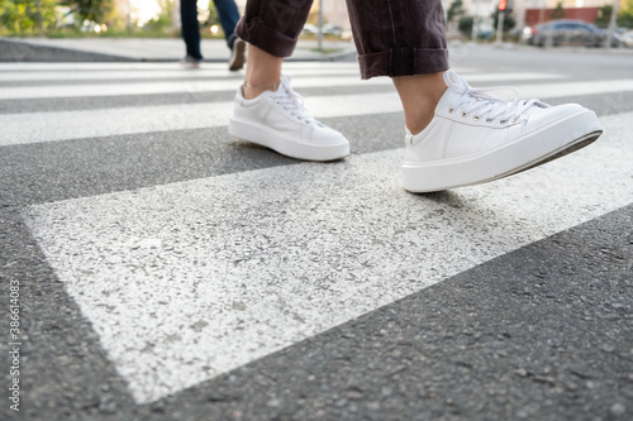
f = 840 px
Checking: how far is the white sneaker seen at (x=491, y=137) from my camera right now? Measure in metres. 1.115 m.
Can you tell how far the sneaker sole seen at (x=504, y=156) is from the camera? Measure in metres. 1.097 m.
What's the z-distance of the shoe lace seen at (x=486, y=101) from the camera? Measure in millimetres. 1157 mm.
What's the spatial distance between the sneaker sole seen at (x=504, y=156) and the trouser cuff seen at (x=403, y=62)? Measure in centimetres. 18.6 cm.
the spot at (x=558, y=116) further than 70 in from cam No.
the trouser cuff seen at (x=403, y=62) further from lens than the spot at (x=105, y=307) Yes.
